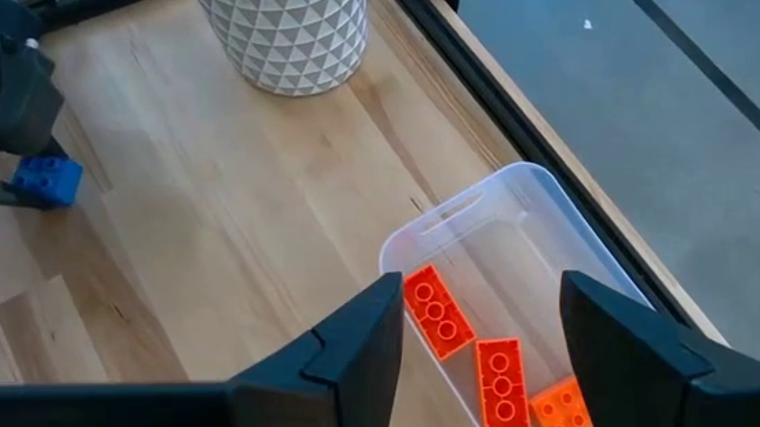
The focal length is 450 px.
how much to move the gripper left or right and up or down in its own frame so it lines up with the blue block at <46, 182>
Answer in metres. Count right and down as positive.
-0.295, 0.035
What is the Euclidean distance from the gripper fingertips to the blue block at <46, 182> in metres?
0.361
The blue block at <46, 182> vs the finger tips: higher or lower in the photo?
higher
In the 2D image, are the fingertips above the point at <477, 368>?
yes
